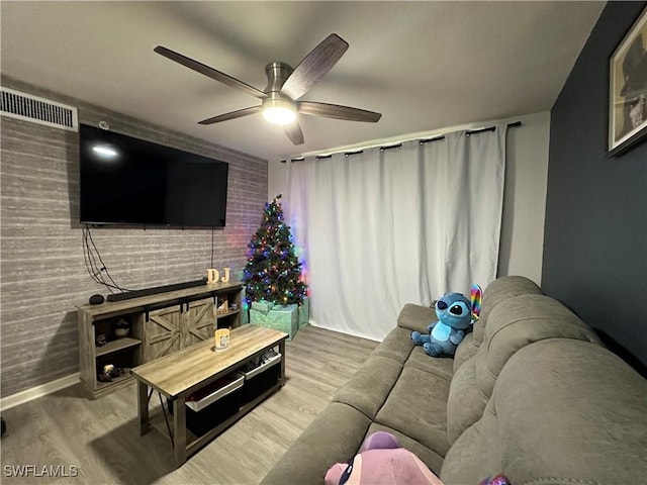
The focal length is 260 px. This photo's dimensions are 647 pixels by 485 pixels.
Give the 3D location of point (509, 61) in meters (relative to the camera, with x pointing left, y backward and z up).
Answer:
(-1.16, -1.61, 1.14)

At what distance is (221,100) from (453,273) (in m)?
2.75

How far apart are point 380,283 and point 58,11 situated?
3234 millimetres

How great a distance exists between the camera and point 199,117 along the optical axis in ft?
8.23

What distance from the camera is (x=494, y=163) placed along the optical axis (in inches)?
98.2

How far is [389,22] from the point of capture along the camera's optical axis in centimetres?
132

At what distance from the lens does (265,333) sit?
7.23 ft

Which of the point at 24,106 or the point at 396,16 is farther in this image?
the point at 24,106

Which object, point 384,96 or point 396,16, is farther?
point 384,96

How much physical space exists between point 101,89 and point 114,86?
147 mm

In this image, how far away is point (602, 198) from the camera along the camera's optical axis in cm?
122

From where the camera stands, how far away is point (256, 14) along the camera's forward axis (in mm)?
1288

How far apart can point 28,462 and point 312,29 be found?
9.43 feet

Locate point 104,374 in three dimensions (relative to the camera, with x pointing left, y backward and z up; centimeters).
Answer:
(183, -214, -110)

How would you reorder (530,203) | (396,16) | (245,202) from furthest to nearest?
(245,202), (530,203), (396,16)

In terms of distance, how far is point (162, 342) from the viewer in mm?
2418

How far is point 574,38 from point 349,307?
2983mm

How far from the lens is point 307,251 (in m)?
3.67

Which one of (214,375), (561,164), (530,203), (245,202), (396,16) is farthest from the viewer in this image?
(245,202)

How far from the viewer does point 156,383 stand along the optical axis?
1.48m

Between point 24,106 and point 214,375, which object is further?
point 24,106

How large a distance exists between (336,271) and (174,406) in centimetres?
235

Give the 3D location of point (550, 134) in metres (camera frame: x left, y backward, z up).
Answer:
(-2.01, -2.28, 0.95)
